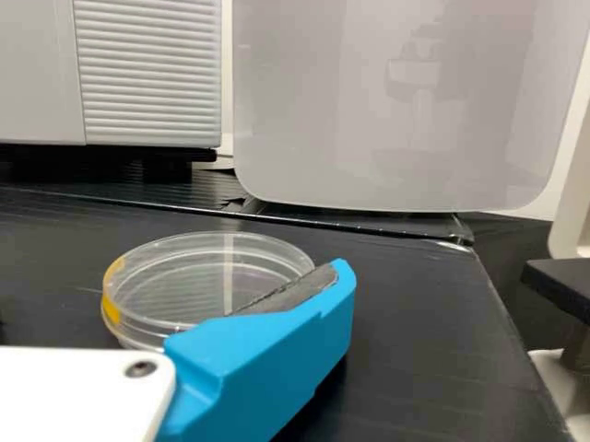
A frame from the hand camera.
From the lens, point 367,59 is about 26.4 cm away.
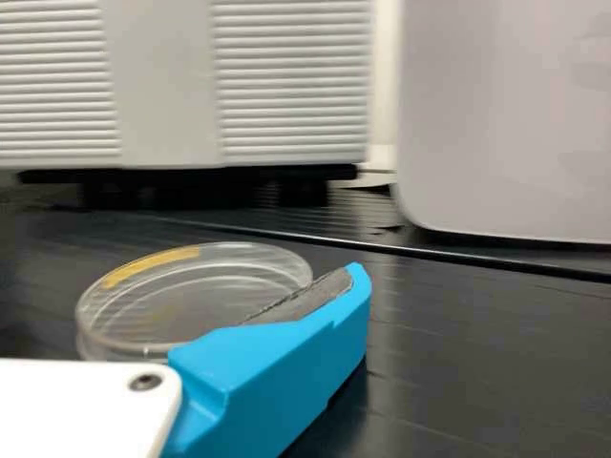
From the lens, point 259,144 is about 28.2 cm away.
